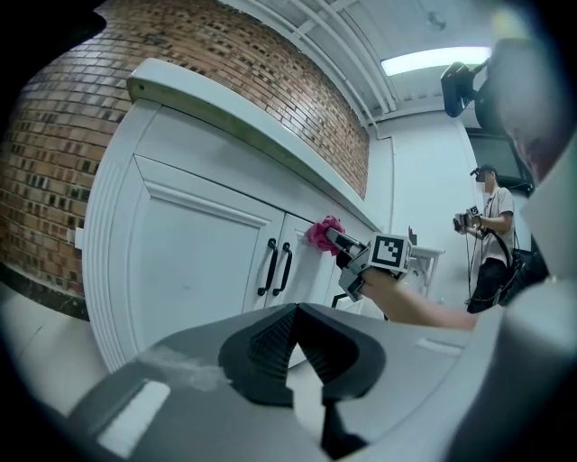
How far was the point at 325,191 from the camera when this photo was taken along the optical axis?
1.178 ft

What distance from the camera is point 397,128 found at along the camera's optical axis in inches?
57.97

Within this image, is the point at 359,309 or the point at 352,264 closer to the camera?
the point at 352,264

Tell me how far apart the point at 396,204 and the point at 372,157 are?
0.841 m

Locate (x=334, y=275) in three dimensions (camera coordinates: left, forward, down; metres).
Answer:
(-0.146, 0.448, 0.149)

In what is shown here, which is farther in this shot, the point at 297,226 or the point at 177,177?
the point at 297,226

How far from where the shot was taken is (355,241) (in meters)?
0.276

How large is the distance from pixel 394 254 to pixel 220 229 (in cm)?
30.9

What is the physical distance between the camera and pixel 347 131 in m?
1.299

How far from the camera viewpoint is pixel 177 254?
171 mm

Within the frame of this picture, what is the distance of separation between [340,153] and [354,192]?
1.106 metres

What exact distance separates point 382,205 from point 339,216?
1.521 metres

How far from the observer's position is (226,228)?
21.9 centimetres

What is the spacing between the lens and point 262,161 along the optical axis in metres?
0.241

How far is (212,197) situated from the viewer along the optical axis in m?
0.194

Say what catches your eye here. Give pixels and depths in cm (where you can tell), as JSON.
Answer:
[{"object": "person", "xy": [490, 234]}, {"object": "cloth", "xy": [322, 229], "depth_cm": 33.8}]

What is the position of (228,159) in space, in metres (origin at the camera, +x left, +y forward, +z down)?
(0.107, 0.201, -0.124)

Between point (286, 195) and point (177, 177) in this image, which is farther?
point (286, 195)
